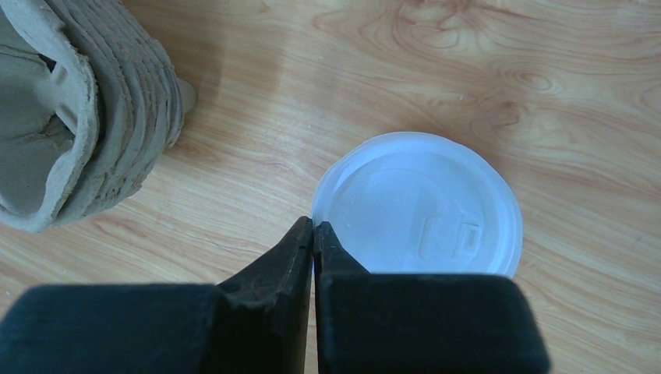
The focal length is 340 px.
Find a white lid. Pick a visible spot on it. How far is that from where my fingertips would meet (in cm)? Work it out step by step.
Where the fingertips would meet: pixel (313, 225), depth ≈ 14.9 cm
White lid: pixel (414, 200), depth ≈ 16.3 cm
Forward = object depth - fingertip depth = 16.3 - 14.9 = 1.4 cm
Right of the fingertips ≈ 4.8 cm
Down from the fingertips ≈ -1.0 cm
Straight-line distance = sqrt(forward^2 + right^2 + down^2) = sqrt(1.4^2 + 4.8^2 + (-1.0)^2) = 5.1 cm
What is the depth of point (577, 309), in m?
0.170
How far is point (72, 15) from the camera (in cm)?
12.1
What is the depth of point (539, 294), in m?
0.174
